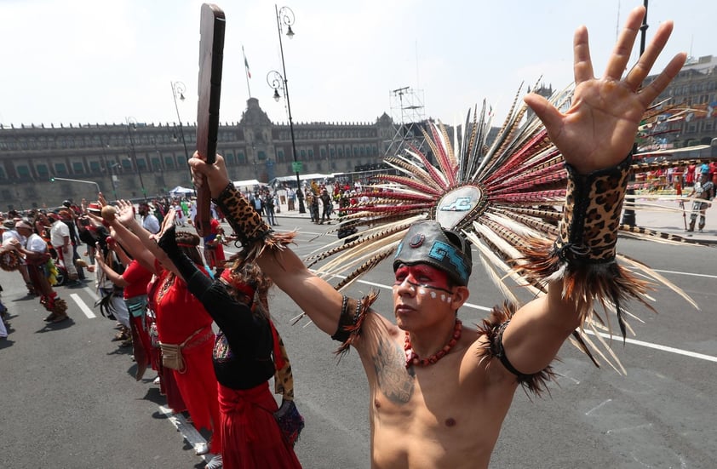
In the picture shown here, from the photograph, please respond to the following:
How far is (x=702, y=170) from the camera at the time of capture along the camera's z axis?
9.73 metres

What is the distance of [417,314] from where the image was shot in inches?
56.5

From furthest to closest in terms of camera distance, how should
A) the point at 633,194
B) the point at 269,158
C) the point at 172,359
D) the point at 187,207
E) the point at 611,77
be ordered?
the point at 269,158
the point at 187,207
the point at 172,359
the point at 633,194
the point at 611,77

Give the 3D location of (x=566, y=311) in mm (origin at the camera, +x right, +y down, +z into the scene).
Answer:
(606, 226, 1079)

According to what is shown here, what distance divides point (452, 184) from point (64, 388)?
5478 millimetres

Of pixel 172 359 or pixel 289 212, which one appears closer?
pixel 172 359

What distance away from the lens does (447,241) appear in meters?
1.51

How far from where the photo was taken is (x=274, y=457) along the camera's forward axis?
2316mm

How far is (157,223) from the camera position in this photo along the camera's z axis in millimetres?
9953

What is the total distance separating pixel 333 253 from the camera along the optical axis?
1.88m

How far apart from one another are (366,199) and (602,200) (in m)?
1.98

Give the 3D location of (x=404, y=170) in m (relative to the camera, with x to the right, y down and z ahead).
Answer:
(0.29, -0.40, 2.32)

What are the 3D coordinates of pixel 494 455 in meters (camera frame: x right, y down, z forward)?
(1.10, 1.79, 3.00)

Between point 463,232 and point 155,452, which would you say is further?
point 155,452

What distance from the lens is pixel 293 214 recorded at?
2488cm

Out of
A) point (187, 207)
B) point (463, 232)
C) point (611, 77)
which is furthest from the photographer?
point (187, 207)

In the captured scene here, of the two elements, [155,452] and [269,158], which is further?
[269,158]

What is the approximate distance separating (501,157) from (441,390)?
1177mm

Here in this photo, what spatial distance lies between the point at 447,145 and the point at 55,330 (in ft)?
26.1

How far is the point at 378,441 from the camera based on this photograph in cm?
157

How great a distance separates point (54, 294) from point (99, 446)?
4963 mm

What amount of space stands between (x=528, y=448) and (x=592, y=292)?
269 cm

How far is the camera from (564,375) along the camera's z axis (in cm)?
399
